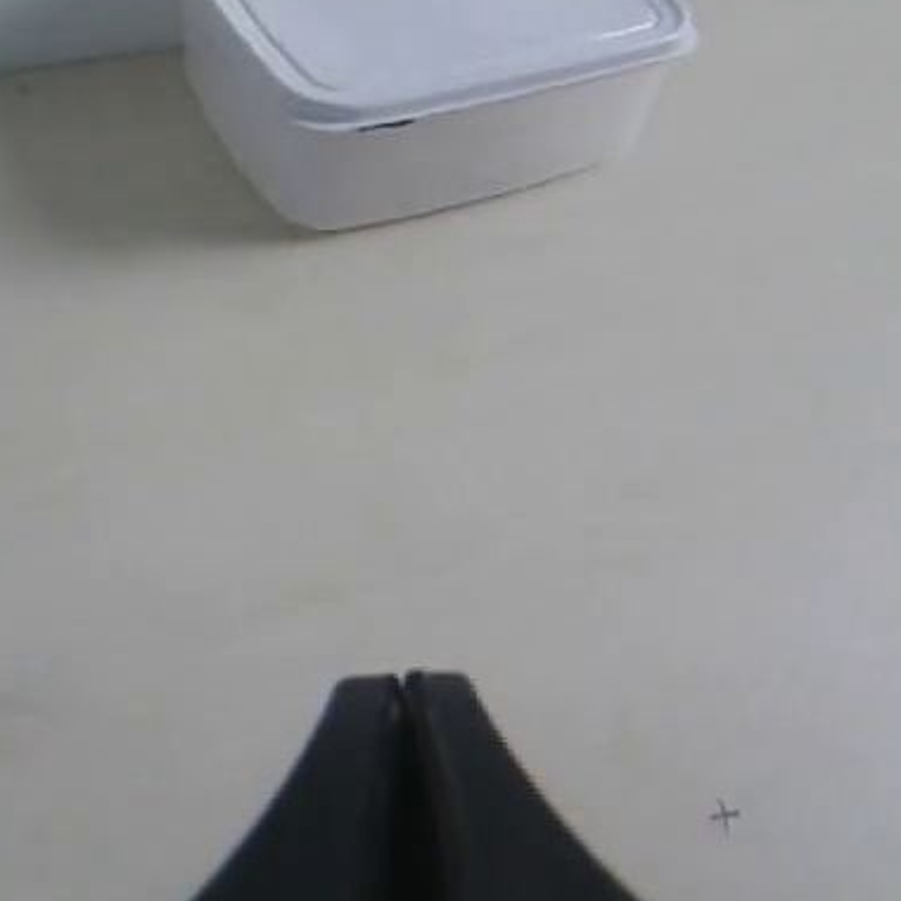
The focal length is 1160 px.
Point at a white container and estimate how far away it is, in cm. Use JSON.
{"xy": [385, 77], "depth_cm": 41.3}
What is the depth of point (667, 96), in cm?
54.4
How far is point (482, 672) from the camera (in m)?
0.348
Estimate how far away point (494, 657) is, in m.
0.351
